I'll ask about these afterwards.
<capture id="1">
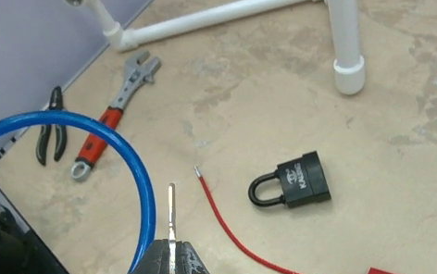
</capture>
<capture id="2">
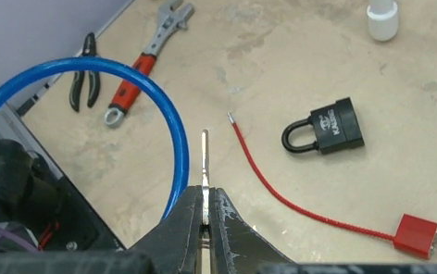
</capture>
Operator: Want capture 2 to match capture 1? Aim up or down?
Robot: up
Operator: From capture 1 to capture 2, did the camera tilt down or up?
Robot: down
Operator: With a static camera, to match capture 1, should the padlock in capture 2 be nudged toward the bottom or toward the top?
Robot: toward the bottom
